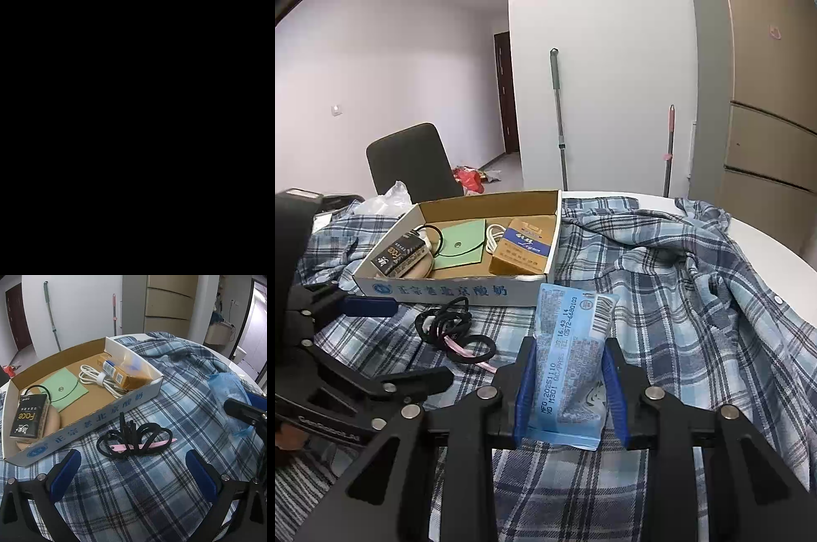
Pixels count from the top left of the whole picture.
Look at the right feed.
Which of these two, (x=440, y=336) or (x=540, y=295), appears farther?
(x=440, y=336)

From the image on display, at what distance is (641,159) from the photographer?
1.182m

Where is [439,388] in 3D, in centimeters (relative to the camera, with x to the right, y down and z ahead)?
(-6.7, 7.1, 13.6)

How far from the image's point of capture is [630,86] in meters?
0.962

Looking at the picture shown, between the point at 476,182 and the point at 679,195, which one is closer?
the point at 679,195

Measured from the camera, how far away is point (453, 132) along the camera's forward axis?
249.5cm

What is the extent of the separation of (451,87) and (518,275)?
3075 millimetres

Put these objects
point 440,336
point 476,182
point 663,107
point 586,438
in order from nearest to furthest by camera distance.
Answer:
1. point 586,438
2. point 440,336
3. point 663,107
4. point 476,182

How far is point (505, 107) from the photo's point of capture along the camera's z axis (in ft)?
11.193

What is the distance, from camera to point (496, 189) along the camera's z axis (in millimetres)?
2654

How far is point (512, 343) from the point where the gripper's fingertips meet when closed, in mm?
90

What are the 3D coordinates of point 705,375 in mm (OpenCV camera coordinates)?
(118, 78, 153)

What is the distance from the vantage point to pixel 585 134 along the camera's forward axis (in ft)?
3.872

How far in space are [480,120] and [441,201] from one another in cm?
334.8

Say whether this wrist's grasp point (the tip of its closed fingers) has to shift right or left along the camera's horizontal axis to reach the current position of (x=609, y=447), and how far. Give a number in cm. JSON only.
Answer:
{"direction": "right", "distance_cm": 2.6}

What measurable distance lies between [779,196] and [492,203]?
3.373 ft

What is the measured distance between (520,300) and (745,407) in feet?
0.670

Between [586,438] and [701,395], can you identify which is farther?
[701,395]

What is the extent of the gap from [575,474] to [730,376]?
12.3 centimetres

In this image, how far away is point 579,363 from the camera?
10.0 centimetres

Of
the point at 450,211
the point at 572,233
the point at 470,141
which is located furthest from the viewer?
the point at 470,141

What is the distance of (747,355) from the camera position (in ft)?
0.514

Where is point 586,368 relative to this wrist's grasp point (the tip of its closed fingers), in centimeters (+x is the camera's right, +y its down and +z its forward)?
(0.5, 0.0, -2.7)

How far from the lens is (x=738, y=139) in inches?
23.68

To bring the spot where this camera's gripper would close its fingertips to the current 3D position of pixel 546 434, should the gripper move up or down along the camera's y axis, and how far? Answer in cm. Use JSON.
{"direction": "down", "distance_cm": 3.1}

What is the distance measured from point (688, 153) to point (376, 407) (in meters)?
1.457

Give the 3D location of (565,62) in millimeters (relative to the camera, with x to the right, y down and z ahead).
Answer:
(70, -1037, 956)
